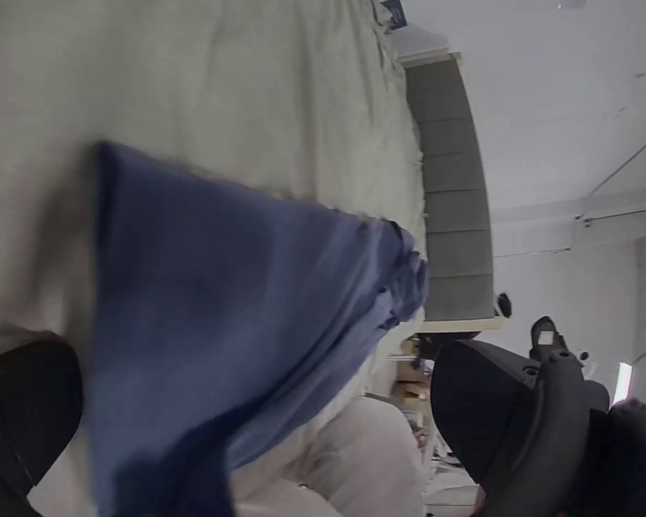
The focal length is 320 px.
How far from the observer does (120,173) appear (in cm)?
7.4

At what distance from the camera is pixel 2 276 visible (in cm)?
5.3

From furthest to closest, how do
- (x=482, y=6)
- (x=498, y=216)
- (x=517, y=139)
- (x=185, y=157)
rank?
1. (x=498, y=216)
2. (x=517, y=139)
3. (x=482, y=6)
4. (x=185, y=157)

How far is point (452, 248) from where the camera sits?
1.150 m

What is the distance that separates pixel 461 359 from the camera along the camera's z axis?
80 millimetres

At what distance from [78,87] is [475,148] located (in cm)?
134.4

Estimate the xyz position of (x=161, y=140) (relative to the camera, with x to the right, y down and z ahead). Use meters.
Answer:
(-0.061, -0.044, 0.103)

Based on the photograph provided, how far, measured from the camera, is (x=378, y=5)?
85.5 centimetres

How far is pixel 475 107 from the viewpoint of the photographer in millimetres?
1764

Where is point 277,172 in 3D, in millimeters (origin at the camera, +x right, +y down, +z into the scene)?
(-28, -53, 189)

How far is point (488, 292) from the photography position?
1.095 m

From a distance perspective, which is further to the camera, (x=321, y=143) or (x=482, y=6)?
(x=482, y=6)

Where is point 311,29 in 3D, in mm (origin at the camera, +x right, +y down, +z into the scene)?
(-1, -216, 248)

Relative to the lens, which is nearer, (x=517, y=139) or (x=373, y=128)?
(x=373, y=128)

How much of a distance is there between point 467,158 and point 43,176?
1331 millimetres

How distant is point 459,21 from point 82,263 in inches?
62.26

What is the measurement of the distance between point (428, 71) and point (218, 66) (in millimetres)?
1446

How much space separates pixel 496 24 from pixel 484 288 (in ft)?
3.764

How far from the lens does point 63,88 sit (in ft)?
0.201

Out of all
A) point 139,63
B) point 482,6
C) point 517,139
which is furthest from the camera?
point 517,139

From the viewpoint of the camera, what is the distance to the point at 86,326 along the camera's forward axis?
0.231 feet

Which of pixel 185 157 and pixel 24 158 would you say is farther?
pixel 185 157

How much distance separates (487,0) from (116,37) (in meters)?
1.504
